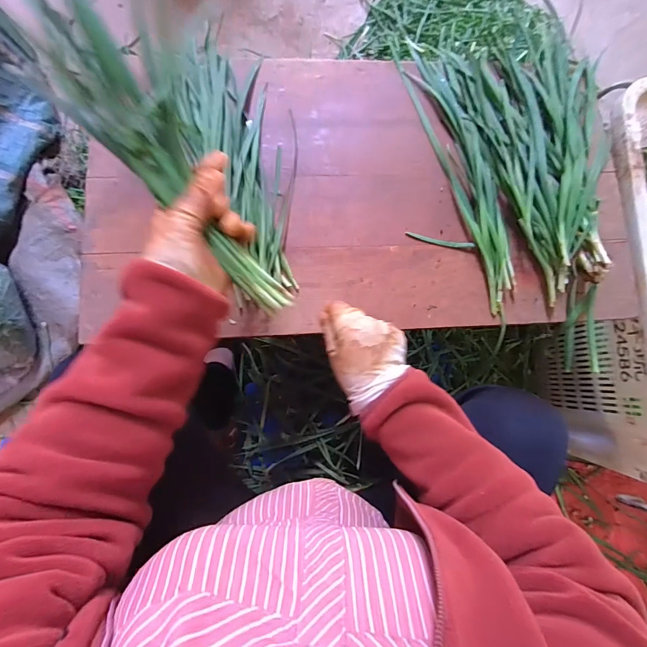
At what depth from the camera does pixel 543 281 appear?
1.576ft

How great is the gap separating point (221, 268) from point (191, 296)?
0.040 metres

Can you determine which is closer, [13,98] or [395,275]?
[395,275]

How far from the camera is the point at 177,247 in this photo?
0.269m

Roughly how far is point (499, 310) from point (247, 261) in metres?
0.351

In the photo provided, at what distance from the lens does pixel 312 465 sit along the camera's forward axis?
2.189 ft

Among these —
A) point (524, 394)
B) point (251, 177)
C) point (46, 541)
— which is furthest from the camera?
point (251, 177)

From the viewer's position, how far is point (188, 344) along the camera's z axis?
28.3 cm

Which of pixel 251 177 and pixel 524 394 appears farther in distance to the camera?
pixel 251 177

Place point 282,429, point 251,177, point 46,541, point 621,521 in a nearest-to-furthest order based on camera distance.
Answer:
point 46,541 → point 251,177 → point 282,429 → point 621,521

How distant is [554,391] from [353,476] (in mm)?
460

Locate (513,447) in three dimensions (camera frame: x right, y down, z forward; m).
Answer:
(0.223, 0.145, 0.401)

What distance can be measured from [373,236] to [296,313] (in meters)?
0.152

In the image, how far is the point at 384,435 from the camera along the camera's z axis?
0.316 m

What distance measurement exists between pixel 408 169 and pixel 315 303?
0.244 meters

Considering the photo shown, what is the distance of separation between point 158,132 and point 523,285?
1.546 feet

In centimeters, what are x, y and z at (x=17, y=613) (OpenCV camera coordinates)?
(-15.4, 14.6, 17.8)

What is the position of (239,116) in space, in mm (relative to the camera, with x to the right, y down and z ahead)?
(-117, -290, 498)

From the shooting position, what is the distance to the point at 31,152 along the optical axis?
2.598 ft

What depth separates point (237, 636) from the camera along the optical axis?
17.1 centimetres

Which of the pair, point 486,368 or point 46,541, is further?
point 486,368

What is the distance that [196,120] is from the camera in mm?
490

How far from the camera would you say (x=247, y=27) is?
93.9 cm
